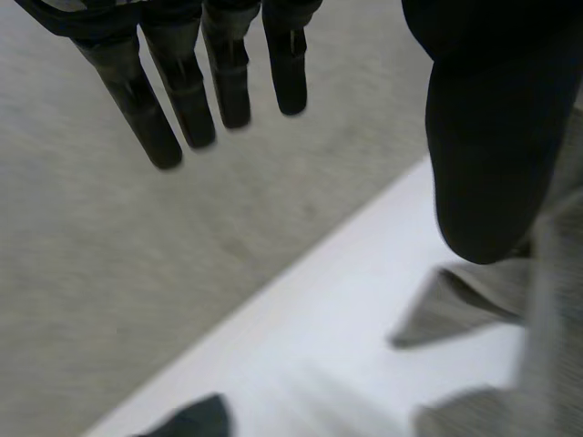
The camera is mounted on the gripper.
(1) how much deeper in the frame is pixel 247,222 than pixel 350,264
Round it.
Solution: 11 cm
(2) Can you tell me which is farther away, pixel 414,305 or pixel 345,291?
Solution: pixel 345,291
(3) For the log: distance between pixel 62,405 and pixel 57,61? Round it.
Solution: 56 cm
(4) distance from camera to pixel 330,379? Round it.
Solution: 37 cm
(5) Now find how far pixel 247,222 is from pixel 330,379. Round it.
Solution: 40 cm
(6) Guess how far pixel 57,61 is from the lens. Round it.
Solution: 58 cm
(7) the depth at pixel 62,405? Round it.
Solution: 57 cm
